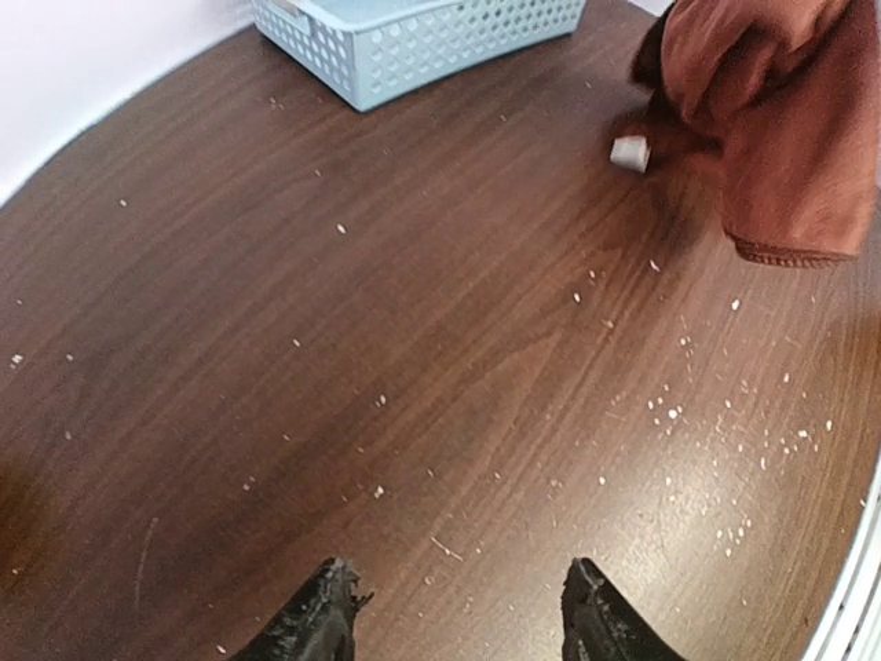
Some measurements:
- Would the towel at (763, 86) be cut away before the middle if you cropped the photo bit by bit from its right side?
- yes
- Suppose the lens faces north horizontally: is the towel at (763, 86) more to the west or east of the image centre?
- east
